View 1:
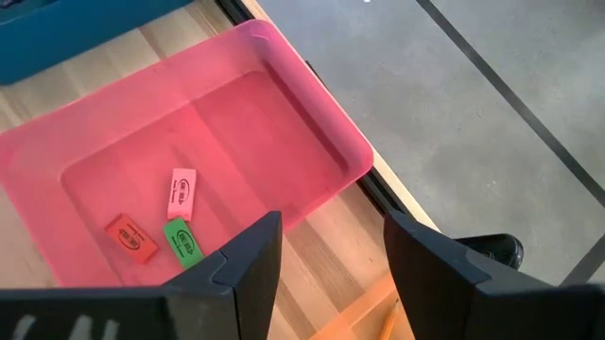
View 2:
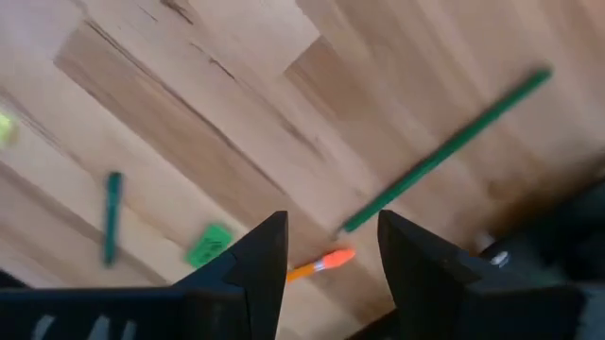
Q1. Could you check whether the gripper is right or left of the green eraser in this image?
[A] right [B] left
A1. [A]

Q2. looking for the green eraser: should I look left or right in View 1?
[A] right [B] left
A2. [B]

